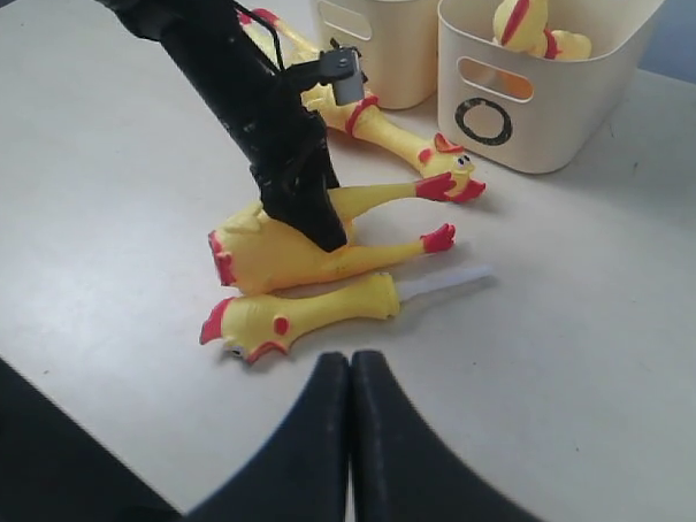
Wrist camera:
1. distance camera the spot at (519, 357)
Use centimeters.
47.0
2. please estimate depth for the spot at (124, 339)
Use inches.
19.8
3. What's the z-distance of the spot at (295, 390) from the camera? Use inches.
18.2
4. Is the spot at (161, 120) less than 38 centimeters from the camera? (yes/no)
No.
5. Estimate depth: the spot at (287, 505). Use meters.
0.066
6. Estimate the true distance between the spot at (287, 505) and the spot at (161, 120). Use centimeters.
69.5
